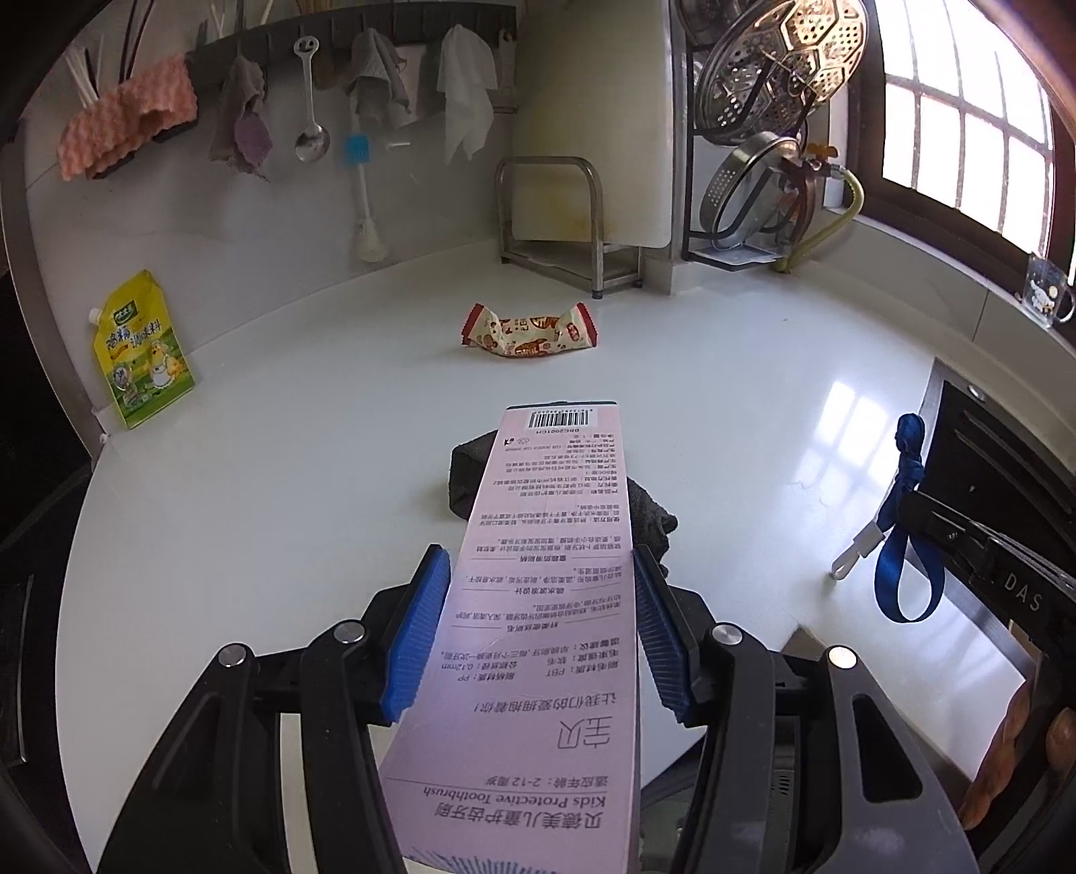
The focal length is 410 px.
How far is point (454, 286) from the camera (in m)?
0.53
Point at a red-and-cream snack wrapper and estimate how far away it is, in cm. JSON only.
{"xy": [530, 330], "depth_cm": 36.7}
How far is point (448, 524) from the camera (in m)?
0.23
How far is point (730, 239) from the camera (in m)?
0.45
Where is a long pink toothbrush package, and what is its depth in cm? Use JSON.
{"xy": [538, 605], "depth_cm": 10.3}
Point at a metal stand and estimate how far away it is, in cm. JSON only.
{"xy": [596, 233], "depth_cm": 40.9}
